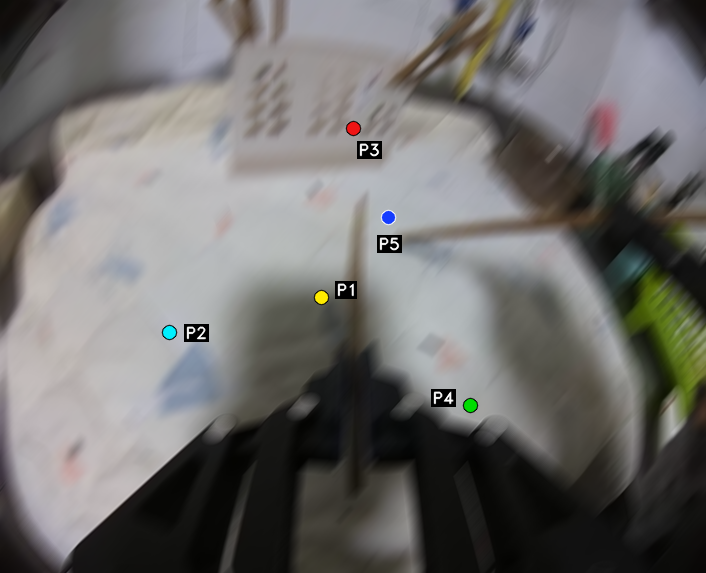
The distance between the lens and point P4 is 0.151 m.
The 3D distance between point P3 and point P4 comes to 0.275 m.
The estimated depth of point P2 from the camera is 0.139 m.
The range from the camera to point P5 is 0.249 m.
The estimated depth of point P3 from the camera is 0.254 m.
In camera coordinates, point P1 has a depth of 0.179 m.
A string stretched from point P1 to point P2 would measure 0.104 m.
